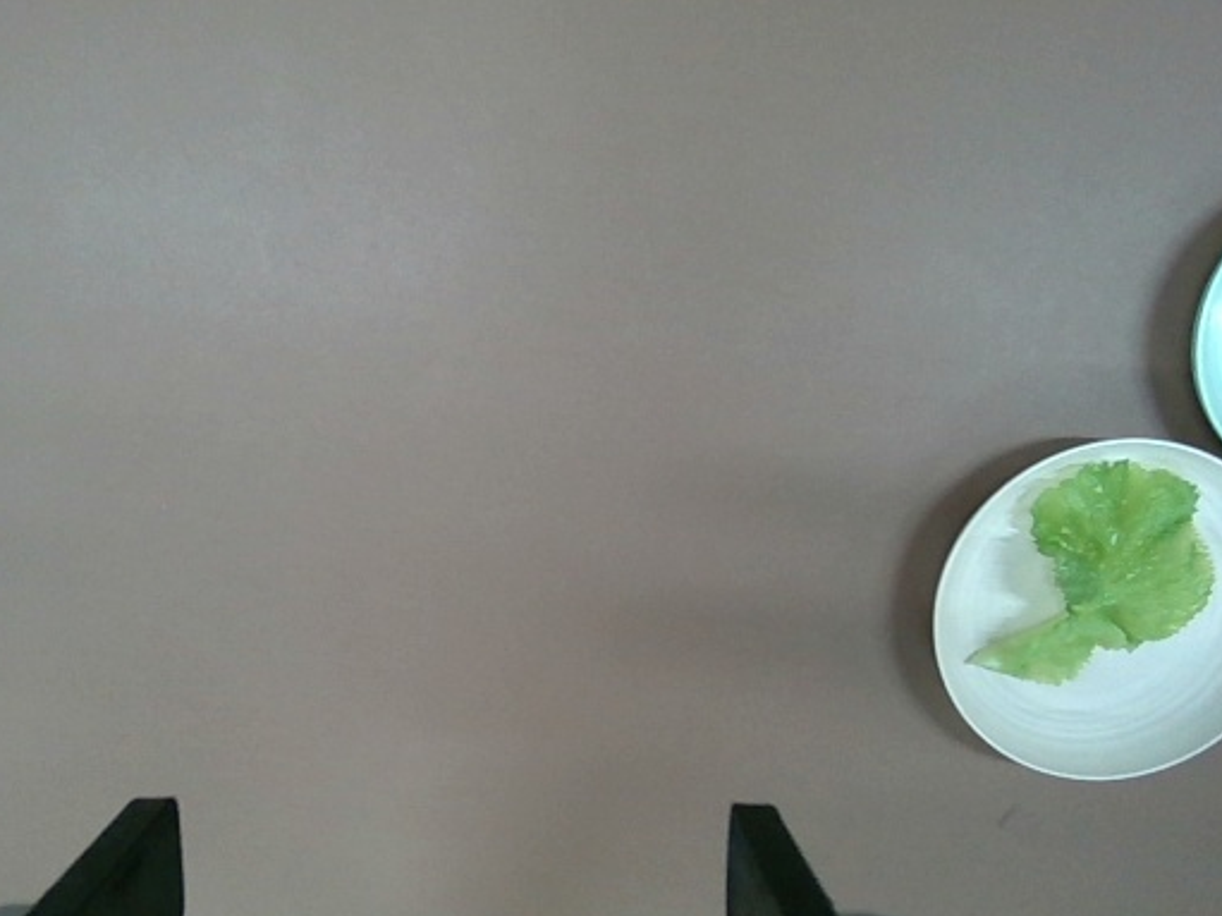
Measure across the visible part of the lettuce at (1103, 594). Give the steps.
Real size ~ 14.5 cm
Endpoints: (1068, 681), (1154, 470)
Size in the image = sqrt((1154 - 1068)**2 + (681 - 470)**2) = 228 px
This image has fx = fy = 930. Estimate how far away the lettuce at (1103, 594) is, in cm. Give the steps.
Depth = focal length * real size / size in the image = 930 * 14.5 / 228 = 59.1 cm
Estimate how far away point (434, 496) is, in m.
0.620
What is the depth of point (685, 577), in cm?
62.2
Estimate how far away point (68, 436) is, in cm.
62.5
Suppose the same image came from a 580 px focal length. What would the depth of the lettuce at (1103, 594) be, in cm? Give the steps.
Depth = focal length * real size / size in the image = 580 * 14.5 / 228 = 36.9 cm
